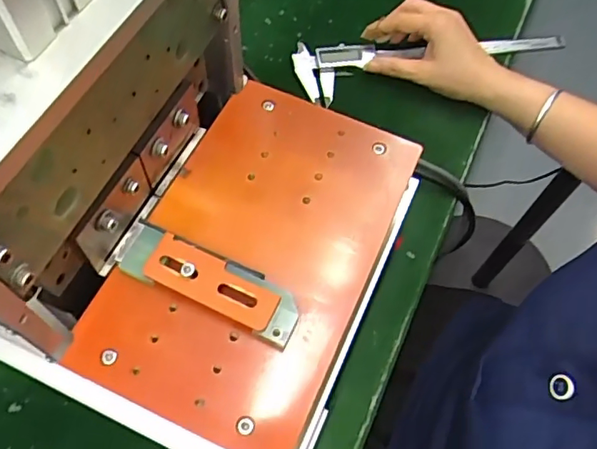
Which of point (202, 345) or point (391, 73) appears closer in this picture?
point (202, 345)

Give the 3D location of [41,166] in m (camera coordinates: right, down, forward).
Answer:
(-0.110, -0.025, 0.237)

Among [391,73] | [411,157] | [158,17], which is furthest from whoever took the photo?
[391,73]

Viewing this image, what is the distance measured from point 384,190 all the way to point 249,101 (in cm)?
11.7

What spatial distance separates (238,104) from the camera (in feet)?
1.292

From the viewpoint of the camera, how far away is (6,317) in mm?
252

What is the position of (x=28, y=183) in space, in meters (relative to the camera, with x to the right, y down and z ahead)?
(-0.114, -0.017, 0.235)

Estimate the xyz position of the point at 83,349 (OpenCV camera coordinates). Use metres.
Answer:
(-0.119, 0.069, 0.307)

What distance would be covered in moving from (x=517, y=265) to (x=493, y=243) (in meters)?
0.070

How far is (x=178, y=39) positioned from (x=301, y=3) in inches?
13.32

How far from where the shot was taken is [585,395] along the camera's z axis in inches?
10.21

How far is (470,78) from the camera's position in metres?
0.519

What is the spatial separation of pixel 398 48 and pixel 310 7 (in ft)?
0.357

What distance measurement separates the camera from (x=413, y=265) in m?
0.472

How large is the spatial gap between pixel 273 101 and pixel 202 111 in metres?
0.051

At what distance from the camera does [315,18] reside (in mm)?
604

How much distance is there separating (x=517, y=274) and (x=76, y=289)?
1.084 meters

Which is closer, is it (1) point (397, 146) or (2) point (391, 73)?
(1) point (397, 146)

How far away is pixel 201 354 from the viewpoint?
31.3cm

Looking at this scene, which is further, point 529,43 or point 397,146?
point 529,43

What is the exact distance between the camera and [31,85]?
0.226 metres

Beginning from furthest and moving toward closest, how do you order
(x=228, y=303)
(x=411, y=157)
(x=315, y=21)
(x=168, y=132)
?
(x=315, y=21)
(x=411, y=157)
(x=168, y=132)
(x=228, y=303)

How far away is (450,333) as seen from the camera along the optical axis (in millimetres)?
582
